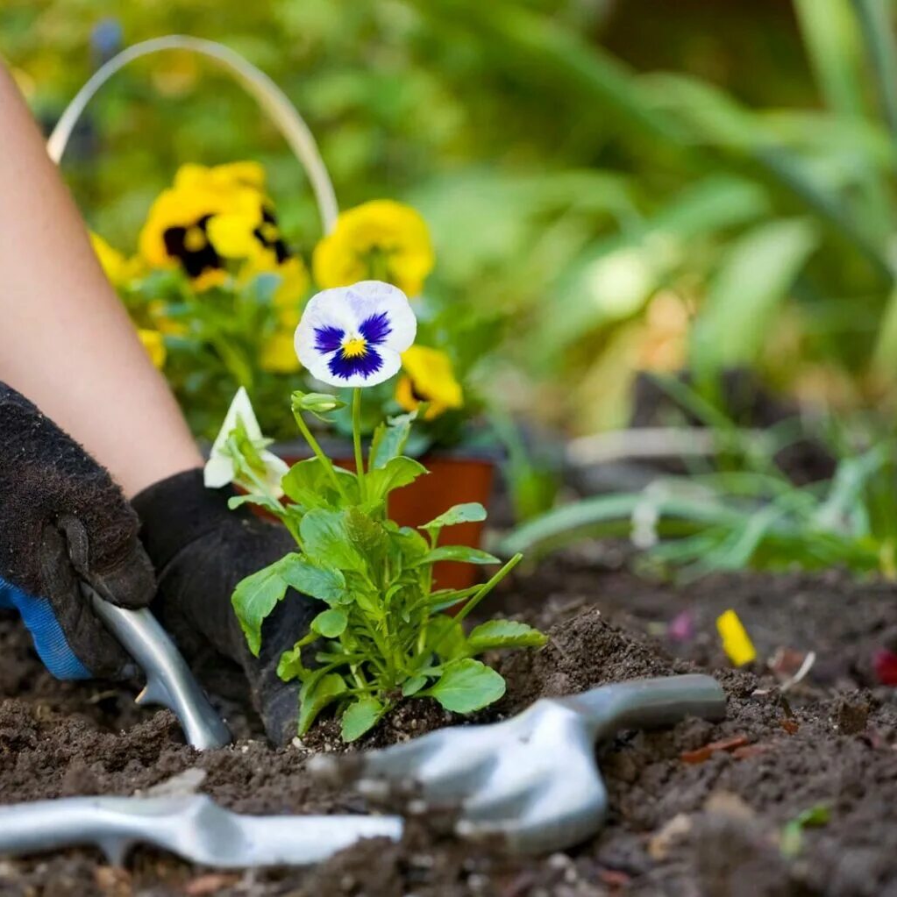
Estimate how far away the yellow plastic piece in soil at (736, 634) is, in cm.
244.8
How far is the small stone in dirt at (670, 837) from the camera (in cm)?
212.1
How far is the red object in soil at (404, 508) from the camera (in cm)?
256.0
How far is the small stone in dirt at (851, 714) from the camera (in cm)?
223.5
